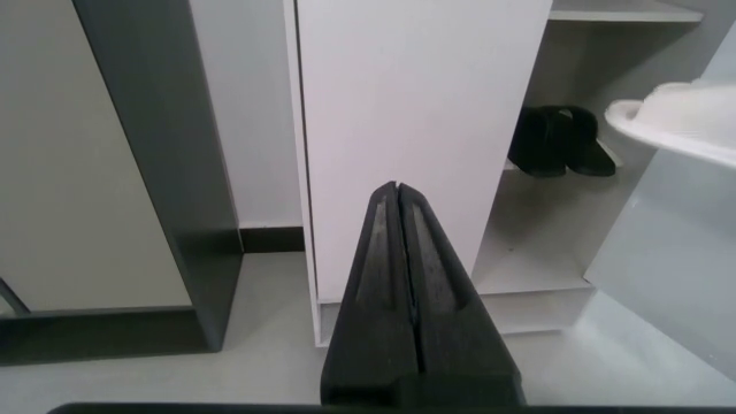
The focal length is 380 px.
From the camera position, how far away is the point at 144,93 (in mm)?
445

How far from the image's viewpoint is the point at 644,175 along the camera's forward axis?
53.7 cm

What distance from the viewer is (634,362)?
0.71 meters

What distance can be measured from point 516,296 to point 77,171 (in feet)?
2.39

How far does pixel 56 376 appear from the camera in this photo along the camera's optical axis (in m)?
0.66

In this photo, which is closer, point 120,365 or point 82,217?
point 82,217

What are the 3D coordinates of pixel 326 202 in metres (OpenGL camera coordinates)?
(-0.054, 0.013, -0.504)

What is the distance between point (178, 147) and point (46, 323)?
385mm

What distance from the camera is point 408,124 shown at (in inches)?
17.29

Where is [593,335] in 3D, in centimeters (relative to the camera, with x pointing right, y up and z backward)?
(45.2, -24.4, -74.3)

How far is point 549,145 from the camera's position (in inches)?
23.38

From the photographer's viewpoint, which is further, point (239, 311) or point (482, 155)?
point (239, 311)

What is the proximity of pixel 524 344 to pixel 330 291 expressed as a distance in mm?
403

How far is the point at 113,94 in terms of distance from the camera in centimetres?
39.8

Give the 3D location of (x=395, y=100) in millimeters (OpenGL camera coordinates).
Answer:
(32, 125, -420)

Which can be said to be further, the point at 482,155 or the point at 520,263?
the point at 520,263

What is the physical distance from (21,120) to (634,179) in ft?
2.58

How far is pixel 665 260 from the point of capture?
1.784 ft

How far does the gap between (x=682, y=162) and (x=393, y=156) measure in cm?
38.3

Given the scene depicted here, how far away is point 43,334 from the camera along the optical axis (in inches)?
24.78

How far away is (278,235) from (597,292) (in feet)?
2.14
